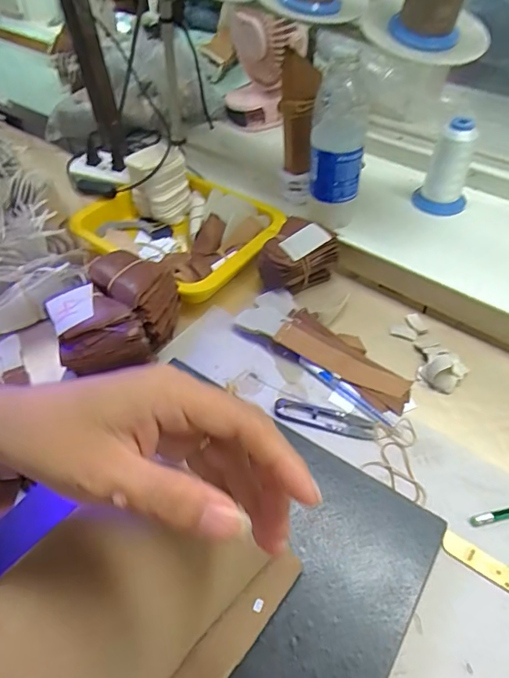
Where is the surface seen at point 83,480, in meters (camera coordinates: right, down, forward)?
(-0.064, 0.053, 0.170)

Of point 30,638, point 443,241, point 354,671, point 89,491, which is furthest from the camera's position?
point 443,241

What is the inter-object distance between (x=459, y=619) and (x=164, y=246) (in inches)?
20.15

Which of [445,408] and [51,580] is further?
[445,408]

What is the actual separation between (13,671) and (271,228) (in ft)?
1.61

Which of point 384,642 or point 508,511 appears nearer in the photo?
point 384,642

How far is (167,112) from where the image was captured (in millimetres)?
796

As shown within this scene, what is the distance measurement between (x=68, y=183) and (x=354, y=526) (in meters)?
0.59

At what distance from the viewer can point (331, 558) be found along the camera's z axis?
349 mm

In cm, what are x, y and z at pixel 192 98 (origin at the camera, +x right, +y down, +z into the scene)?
(-10.5, -40.9, 77.0)

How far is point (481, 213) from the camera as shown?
60.0cm

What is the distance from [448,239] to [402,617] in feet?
1.47

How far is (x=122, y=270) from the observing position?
1.596ft

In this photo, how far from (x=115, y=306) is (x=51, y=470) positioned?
289 millimetres

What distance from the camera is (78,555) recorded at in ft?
0.77

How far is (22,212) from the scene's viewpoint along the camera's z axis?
1.893ft

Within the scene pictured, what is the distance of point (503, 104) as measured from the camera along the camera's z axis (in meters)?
0.76

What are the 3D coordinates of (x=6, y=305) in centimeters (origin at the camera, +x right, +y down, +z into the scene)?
(-28.4, -3.9, 51.9)

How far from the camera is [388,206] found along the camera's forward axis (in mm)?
615

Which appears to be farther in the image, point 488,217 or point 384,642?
point 488,217

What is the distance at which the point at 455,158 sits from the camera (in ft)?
1.85

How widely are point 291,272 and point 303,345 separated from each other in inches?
3.71

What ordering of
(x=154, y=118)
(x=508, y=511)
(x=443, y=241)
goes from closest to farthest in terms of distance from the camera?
(x=508, y=511) < (x=443, y=241) < (x=154, y=118)
